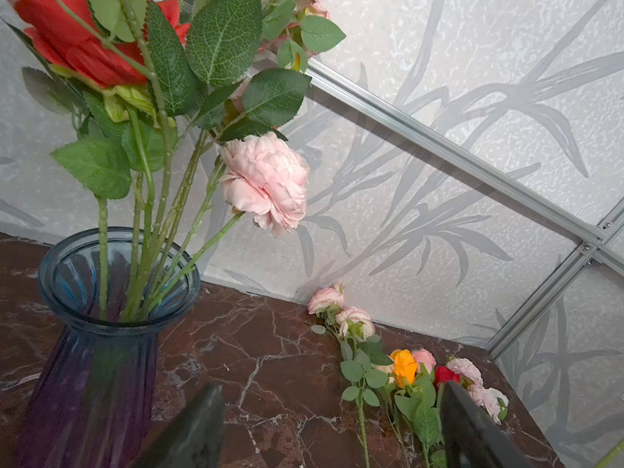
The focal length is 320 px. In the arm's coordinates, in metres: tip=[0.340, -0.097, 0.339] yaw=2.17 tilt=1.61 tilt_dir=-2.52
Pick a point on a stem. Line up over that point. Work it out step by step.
Stem: at (103, 236)
Where the gripper would land: below the picture
Gap right in the picture ≈ -0.142 m
Gap up in the picture ≈ 0.156 m
Picture right, in the arm's axes = (cos(yaw), sin(yaw)) = (cos(2.17), sin(2.17)) = (-0.564, 0.826)
Picture up, in the arm's axes = (-sin(yaw), cos(yaw)) = (-0.826, -0.564)
Move = gap right × picture right + gap up × picture up = -0.142 × (-0.564, 0.826) + 0.156 × (-0.826, -0.564) = (-0.049, -0.205) m
Goal = tip + move = (0.340, -0.097) + (-0.049, -0.205) = (0.291, -0.302) m
Length of the move = √((-0.049)² + (-0.205)²) = 0.211 m
Already lined up (within 0.02 m)? 0.211 ≥ 0.02, so no
